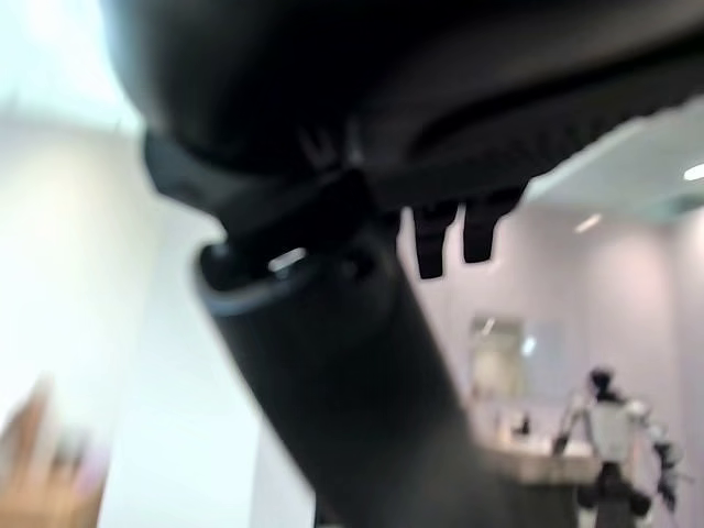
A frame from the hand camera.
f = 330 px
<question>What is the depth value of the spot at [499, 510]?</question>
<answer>about 0.098 metres</answer>
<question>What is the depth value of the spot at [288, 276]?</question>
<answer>about 0.072 metres</answer>
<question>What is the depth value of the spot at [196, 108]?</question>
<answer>about 0.056 metres</answer>
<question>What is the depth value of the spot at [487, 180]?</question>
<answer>about 0.066 metres</answer>
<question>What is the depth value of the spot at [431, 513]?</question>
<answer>about 0.087 metres</answer>
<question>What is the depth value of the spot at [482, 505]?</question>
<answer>about 0.094 metres</answer>
